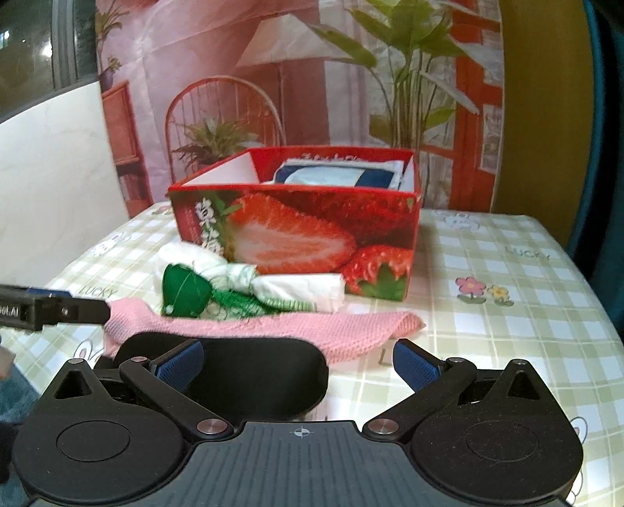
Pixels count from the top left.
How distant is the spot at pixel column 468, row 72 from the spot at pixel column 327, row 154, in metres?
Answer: roughly 0.358m
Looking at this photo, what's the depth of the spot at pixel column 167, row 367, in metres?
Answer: Around 0.097m.
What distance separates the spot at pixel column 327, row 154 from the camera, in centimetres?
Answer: About 46.5cm from the camera.
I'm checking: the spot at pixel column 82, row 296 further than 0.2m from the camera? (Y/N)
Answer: Y
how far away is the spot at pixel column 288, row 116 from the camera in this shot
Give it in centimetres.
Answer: Maybe 61.5cm.
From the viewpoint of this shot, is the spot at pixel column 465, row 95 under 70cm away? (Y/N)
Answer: Y
